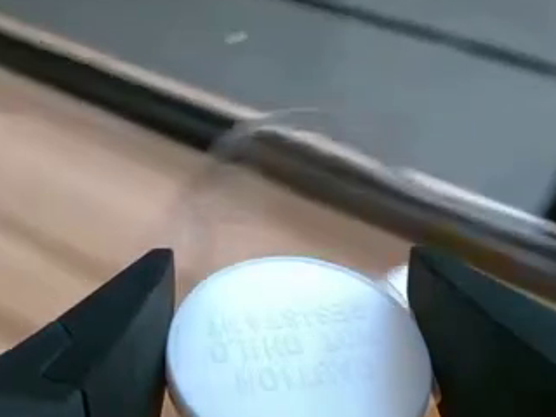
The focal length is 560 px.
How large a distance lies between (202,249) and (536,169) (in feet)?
4.413

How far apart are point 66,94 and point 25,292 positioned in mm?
145

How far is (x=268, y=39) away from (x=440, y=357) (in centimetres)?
177.8

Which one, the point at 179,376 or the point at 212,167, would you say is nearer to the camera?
the point at 179,376

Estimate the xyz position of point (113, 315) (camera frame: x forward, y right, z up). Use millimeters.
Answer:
(76, -22, -14)

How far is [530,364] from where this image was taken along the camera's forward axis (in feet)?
0.232

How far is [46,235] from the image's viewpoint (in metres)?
0.292

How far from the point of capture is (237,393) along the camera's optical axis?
8.3 centimetres

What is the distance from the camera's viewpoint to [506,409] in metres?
0.077

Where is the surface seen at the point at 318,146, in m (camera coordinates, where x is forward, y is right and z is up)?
(0.313, 0.022, 0.035)

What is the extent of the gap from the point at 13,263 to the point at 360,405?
0.811 ft

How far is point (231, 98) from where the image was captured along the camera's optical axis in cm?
161.7

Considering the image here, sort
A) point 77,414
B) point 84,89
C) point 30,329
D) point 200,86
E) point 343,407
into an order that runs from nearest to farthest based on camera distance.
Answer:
1. point 77,414
2. point 343,407
3. point 30,329
4. point 84,89
5. point 200,86

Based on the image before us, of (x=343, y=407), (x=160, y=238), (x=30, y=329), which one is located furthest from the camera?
(x=160, y=238)

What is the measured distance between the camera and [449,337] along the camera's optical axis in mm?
91

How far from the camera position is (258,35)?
1792 millimetres

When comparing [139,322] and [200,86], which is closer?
[139,322]

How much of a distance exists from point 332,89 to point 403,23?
396 mm

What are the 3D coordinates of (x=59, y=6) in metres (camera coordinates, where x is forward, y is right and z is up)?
(1.921, -0.780, 0.723)

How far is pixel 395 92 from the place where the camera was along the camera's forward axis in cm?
161.5

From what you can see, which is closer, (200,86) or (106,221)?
(106,221)

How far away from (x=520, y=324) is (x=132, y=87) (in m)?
0.309

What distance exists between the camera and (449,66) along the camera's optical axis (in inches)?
66.01
